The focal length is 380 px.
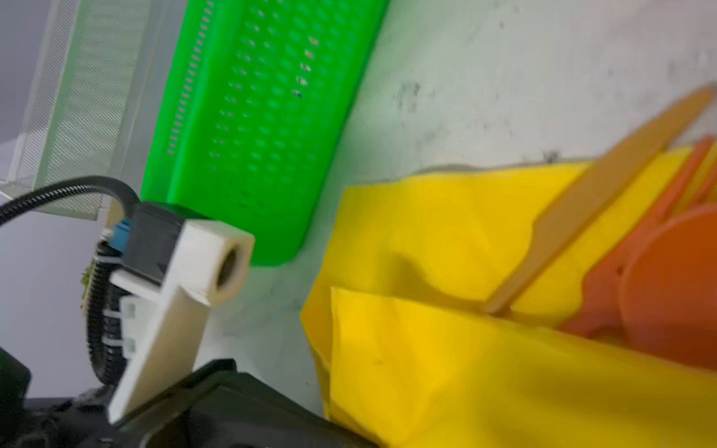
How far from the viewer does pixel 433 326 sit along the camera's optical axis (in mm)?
139

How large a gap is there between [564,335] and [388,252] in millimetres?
88

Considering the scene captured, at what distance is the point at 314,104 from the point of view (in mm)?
239

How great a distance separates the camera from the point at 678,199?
105mm

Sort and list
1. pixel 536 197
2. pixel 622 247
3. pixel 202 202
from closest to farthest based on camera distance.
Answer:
1. pixel 622 247
2. pixel 536 197
3. pixel 202 202

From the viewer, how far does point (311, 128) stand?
0.794 feet

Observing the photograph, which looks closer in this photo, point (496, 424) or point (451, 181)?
point (496, 424)

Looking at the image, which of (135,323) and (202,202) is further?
(202,202)

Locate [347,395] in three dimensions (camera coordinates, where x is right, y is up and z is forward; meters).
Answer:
(-0.005, -0.070, 0.160)

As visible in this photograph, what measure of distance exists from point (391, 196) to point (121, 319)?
0.139 metres

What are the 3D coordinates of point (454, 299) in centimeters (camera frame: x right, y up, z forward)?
(3.6, -2.8, 14.9)

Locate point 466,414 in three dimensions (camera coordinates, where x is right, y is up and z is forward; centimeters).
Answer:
(3.5, -5.8, 12.2)

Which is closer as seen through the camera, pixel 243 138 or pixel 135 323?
pixel 135 323

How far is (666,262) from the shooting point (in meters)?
0.097

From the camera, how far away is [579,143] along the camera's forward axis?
0.438ft

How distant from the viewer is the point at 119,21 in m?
0.388

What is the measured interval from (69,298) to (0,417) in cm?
43.4

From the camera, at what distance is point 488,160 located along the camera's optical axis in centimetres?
16.1

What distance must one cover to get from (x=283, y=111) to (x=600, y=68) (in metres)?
0.156

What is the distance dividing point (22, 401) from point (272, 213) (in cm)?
15.4

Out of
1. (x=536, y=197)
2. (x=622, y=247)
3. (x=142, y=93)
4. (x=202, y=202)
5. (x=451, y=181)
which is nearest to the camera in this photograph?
(x=622, y=247)

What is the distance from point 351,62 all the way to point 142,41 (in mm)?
307

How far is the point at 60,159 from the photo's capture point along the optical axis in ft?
1.206
